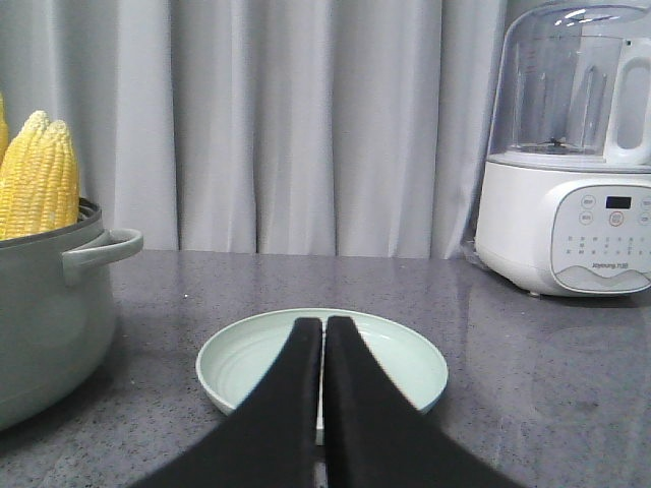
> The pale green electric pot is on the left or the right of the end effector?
left
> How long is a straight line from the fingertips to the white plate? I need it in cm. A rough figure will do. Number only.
34
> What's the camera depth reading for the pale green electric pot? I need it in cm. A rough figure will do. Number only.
34
